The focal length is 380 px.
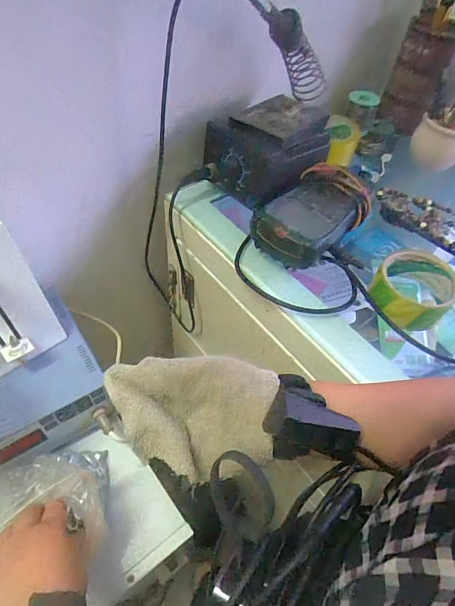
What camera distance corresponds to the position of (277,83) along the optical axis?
619 mm

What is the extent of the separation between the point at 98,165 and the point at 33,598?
508 millimetres

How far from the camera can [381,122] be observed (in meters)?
0.69

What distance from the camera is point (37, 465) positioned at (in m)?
0.42

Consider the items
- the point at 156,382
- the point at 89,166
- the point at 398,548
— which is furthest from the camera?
the point at 89,166

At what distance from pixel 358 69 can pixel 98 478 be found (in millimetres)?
870

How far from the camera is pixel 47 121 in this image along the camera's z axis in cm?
51.6

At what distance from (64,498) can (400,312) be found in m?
0.41

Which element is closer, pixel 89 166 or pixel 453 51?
pixel 89 166

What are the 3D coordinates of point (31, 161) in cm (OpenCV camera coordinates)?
(-28.2, -20.3, 54.6)

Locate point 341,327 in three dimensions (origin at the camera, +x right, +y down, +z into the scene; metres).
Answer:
(0.132, 0.029, 0.442)

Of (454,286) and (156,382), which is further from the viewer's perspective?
(454,286)

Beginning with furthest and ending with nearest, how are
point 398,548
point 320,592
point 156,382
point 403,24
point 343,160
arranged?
point 403,24 > point 343,160 > point 156,382 > point 320,592 > point 398,548

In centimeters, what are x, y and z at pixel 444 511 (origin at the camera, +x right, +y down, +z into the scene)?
(11.4, 11.0, 19.9)

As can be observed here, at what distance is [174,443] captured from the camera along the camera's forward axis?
31.8 cm

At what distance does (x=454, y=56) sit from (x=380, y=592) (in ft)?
2.62

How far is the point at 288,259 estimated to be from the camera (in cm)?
45.8

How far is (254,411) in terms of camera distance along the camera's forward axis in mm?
315

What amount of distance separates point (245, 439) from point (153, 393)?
8.7 cm

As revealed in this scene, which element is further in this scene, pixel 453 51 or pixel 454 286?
pixel 453 51

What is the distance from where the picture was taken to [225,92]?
1.937 ft

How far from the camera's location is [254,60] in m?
0.54

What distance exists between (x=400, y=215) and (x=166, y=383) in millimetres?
418
